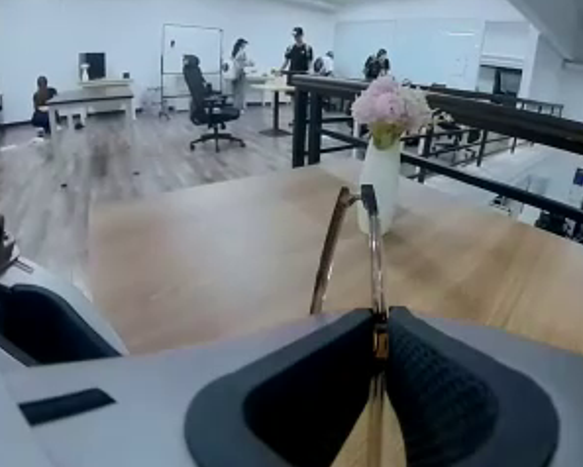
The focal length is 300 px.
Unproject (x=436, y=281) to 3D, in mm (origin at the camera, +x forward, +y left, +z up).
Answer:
(437, -223, -84)

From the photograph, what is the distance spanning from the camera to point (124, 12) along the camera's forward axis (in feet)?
14.118

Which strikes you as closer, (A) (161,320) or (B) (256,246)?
(A) (161,320)

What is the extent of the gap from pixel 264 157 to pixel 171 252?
314.3cm

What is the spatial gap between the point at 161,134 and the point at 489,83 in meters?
5.471

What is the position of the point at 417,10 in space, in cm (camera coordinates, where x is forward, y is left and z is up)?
(397.0, -205.4, 395.5)

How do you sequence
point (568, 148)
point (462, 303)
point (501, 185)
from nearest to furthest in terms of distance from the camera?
1. point (462, 303)
2. point (568, 148)
3. point (501, 185)

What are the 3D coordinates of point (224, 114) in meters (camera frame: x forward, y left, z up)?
(3.514, 0.864, 1.398)

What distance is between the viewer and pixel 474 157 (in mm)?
2969

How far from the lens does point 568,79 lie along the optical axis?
360.7 centimetres

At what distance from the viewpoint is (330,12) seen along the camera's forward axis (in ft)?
15.828

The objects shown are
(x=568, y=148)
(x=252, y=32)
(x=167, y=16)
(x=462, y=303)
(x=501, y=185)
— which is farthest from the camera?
(x=252, y=32)

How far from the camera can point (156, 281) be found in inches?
18.21

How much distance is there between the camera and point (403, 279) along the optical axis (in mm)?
449

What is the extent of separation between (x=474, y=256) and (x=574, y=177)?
629.3cm

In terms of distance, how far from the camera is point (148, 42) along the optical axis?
4.720m

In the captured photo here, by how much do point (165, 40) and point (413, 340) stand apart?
629.6 centimetres

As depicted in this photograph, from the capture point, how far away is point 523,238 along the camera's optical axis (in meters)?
0.511

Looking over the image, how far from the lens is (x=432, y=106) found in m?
0.762

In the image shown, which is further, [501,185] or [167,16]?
[167,16]

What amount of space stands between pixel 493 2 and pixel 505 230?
522.4 centimetres

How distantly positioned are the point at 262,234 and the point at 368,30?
18.622ft

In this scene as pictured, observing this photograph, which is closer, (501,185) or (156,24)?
(501,185)
